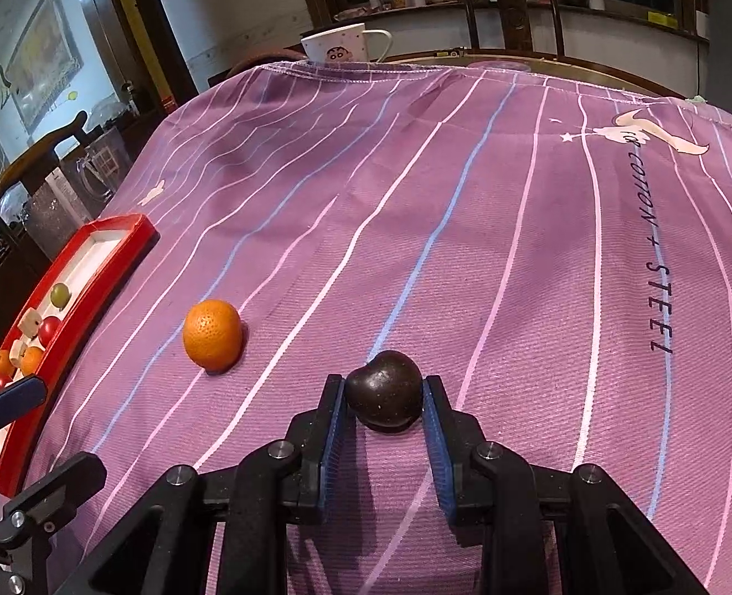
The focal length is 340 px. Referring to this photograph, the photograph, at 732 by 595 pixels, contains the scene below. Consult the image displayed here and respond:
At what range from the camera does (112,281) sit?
231 mm

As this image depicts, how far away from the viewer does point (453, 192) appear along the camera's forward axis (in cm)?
20.8

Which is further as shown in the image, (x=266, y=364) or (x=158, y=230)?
(x=158, y=230)

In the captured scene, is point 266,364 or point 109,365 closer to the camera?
point 266,364

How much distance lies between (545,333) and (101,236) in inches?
18.61

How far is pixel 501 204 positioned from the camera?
191mm

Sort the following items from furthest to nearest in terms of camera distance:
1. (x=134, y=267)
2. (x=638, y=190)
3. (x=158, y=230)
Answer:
(x=158, y=230)
(x=134, y=267)
(x=638, y=190)

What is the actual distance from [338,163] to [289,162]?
0.06 m

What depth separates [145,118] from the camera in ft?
3.75

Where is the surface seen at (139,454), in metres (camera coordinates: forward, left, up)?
(0.137, 0.121, -0.083)

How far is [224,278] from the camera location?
0.21 m

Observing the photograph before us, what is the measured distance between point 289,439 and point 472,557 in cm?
7.2

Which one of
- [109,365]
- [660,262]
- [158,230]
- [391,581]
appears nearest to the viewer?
[391,581]

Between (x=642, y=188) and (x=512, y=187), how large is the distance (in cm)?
9.5

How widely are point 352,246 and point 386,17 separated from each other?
152.3 cm

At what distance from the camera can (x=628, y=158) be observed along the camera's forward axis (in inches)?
7.13

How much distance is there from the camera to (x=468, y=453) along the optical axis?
78 millimetres

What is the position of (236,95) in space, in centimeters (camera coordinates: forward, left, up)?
(45.4, 21.4, 32.7)

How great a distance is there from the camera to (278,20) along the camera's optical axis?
1.21 meters

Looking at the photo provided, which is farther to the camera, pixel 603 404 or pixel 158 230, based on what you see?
pixel 158 230

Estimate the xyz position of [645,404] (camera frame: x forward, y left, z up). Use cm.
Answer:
(9.4, -10.8, -4.2)

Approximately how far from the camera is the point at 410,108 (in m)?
0.30

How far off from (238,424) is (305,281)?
85mm
